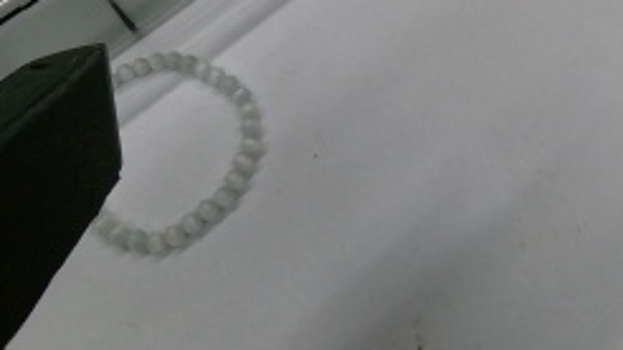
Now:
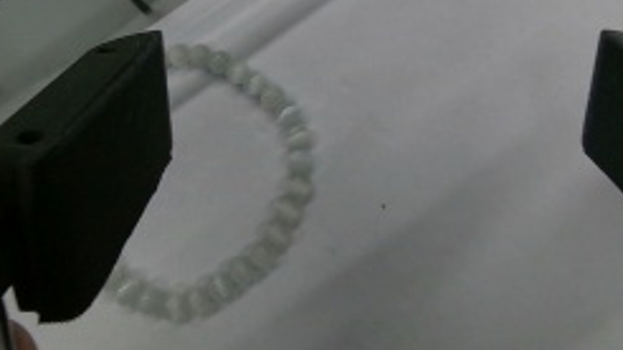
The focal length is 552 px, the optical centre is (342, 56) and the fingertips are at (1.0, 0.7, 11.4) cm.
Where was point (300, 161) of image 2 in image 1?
[252, 127]
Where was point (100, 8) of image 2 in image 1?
[98, 26]
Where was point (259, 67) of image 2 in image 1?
[220, 64]
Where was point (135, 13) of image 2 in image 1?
[124, 33]
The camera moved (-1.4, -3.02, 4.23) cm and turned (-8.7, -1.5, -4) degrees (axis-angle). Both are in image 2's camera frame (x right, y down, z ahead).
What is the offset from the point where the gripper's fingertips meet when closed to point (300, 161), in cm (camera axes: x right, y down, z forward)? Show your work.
In image 1: (252, 127)
Lens distortion: small
Corrected for the turn = (252, 127) rotated by (8.7, 1.5, 4) degrees = (266, 37)
Parallax in y = 37 - 161 = -124 px
Pixels from centre = 37 - 56 = -19 px
Depth = (focal length * move down - pixels from centre * move ahead) / parallax = (552 * (-3.02) - (-19) * 4.23) / (-124) = (-1667.04 - (-80.37)) / (-124) = -1586.67 / (-124) = 12.8 cm
Right of the camera = (x - centre x) * depth / focal length = (300 - 342) * 12.8 / 552 = -1.0 cm
Down from the camera = (y - centre y) * depth / focal length = (161 - 56) * 12.8 / 552 = 2.4 cm
From the fingertips = (right, down, depth) - fingertips = (-1.0, 2.4, 12.8) - (1.0, 0.7, 11.4) = (-2.0, 1.7, 1.4) cm
Between the fingers? no
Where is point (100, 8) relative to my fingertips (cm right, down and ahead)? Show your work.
In image 1: (98, 26)
Lens distortion: small
Corrected for the turn = (98, 26) rotated by (8.7, 1.5, 4) degrees = (116, -75)
Parallax in y = -75 - 8 = -83 px
Pixels from centre = -75 - 56 = -131 px
Depth = (focal length * move down - pixels from centre * move ahead) / parallax = (552 * (-3.02) - (-131) * 4.23) / (-83) = (-1667.04 - (-554.13)) / (-83) = -1112.91 / (-83) = 13.4 cm
Right of the camera = (x - centre x) * depth / focal length = (100 - 342) * 13.4 / 552 = -5.9 cm
Down from the camera = (y - centre y) * depth / focal length = (8 - 56) * 13.4 / 552 = -1.2 cm
From the fingertips = (right, down, depth) - fingertips = (-5.9, -1.2, 13.4) - (1.0, 0.7, 11.4) = (-6.9, -1.9, 2.0) cm
Between the fingers? no
